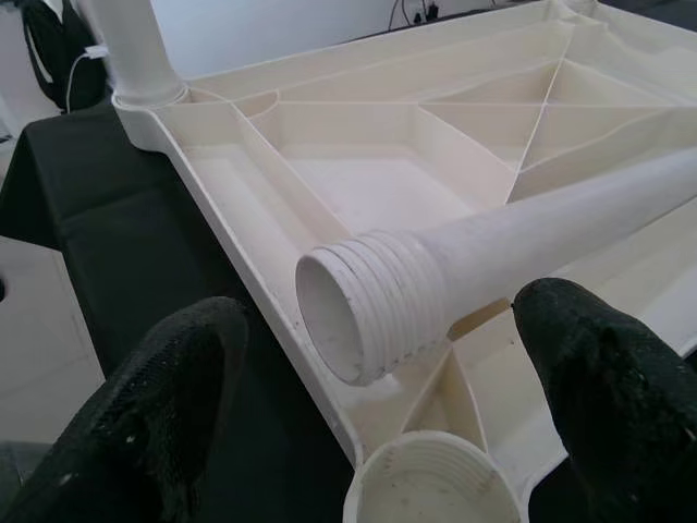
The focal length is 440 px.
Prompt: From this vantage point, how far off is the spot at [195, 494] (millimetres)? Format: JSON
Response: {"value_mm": 71}

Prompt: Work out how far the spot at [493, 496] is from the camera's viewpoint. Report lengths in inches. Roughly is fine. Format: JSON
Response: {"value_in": 5}

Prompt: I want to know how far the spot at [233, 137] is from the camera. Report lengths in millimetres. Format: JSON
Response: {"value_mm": 299}

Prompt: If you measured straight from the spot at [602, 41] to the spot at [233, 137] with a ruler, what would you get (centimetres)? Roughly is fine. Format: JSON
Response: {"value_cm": 36}

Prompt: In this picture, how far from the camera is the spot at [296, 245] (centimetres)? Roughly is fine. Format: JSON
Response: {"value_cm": 23}

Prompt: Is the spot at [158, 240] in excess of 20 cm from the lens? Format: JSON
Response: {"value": true}

